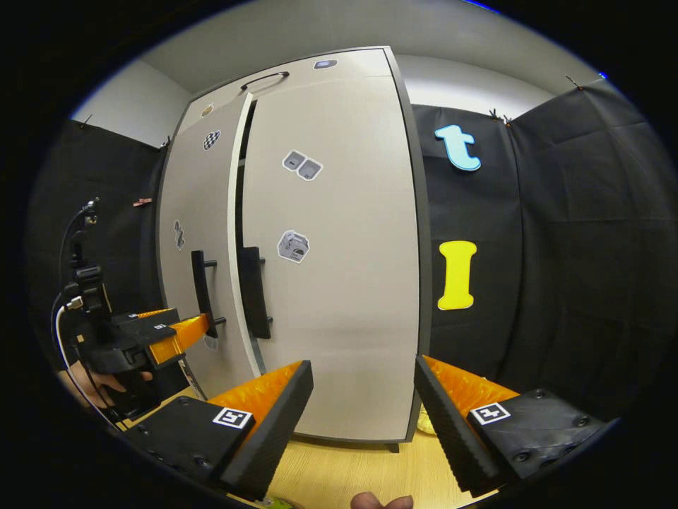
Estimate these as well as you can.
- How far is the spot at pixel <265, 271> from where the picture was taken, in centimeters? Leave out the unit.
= 30.4
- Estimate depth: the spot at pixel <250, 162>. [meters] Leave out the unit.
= 0.307
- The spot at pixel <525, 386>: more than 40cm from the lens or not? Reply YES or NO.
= YES
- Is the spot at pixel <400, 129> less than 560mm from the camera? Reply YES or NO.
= YES
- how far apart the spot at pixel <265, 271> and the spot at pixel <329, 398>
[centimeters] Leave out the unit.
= 25.7
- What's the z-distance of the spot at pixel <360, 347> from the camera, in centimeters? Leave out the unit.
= 29.3
